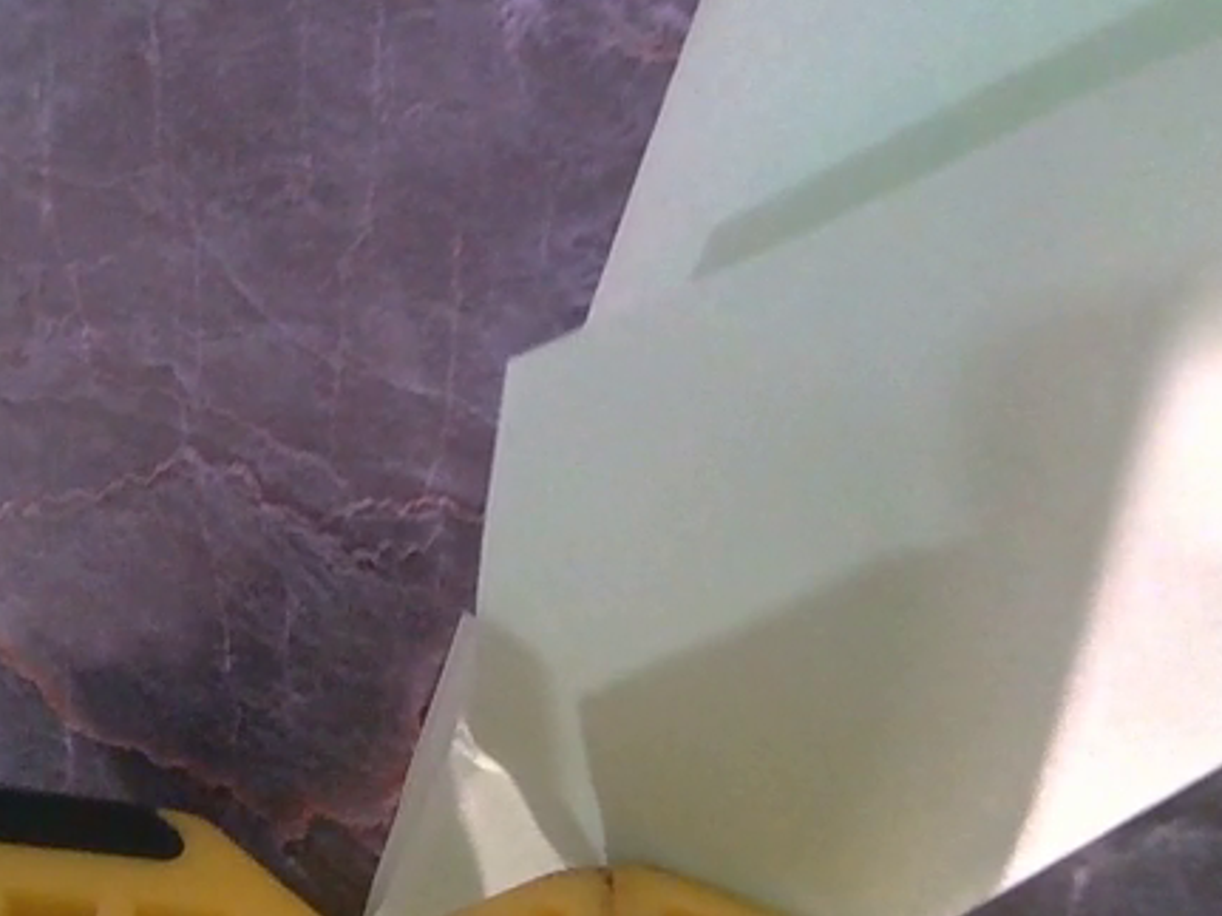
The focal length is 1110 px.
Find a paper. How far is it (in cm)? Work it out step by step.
Position in the image: (922, 543)
Endpoints: (845, 212), (1124, 818)
Size in pixels = sqrt((1124 - 845)^2 + (818 - 212)^2) = 667 px
Actual size ≈ 4.5 cm
Distance = focal length * actual size / size in pixels = 1110 * 4.5 / 667 = 7.5 cm
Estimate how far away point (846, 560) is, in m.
0.078
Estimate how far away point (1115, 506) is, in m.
0.068
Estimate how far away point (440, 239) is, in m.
0.101
